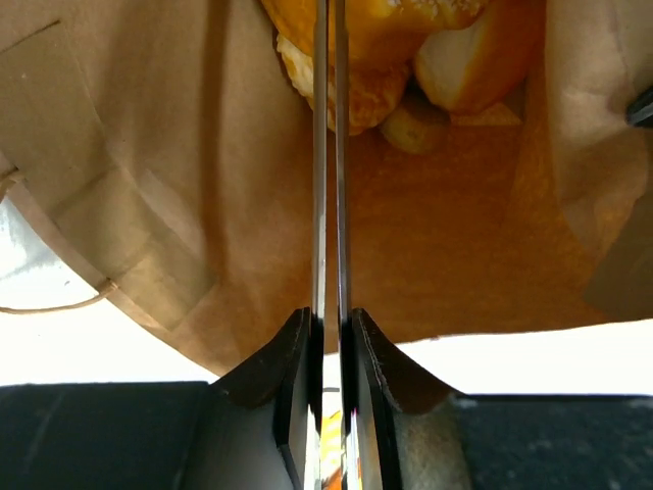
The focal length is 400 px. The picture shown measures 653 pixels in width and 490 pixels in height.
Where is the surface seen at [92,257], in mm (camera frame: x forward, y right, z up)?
(200, -122, -3)

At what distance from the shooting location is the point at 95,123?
0.186 meters

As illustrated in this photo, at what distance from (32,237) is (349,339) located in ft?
0.536

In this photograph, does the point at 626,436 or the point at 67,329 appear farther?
the point at 67,329

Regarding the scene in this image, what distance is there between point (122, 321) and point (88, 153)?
10.0 cm

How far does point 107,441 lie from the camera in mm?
31

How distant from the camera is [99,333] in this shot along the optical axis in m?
0.227

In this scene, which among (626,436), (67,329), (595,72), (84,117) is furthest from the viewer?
(67,329)

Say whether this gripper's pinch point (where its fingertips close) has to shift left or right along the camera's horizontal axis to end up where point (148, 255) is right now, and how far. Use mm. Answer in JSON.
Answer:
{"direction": "left", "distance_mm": 101}

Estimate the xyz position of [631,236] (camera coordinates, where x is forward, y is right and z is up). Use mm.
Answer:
(131, 98, 5)

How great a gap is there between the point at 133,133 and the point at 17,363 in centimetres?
12.9

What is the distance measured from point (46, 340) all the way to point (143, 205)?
0.279 ft

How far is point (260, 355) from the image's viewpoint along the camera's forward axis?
0.094 metres

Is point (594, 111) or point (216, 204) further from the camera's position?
point (216, 204)

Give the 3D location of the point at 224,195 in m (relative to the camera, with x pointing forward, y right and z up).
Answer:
(0.249, -0.068, 0.035)

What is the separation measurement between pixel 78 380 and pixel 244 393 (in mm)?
207

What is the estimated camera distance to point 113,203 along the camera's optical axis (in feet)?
0.667

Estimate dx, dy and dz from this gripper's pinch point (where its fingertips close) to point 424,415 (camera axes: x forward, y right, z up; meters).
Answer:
(-0.103, 0.012, -0.001)

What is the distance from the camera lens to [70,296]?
209mm

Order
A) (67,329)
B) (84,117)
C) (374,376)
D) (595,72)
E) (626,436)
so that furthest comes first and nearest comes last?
(67,329) → (84,117) → (595,72) → (374,376) → (626,436)

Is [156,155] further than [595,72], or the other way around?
[156,155]

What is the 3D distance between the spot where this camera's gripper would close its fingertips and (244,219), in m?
0.128

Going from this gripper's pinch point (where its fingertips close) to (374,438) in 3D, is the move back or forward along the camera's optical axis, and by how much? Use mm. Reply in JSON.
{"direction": "back", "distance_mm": 64}

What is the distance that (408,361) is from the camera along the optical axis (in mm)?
93

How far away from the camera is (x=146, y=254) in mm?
220

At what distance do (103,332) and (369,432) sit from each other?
0.639 ft

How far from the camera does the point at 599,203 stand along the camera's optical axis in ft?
0.461
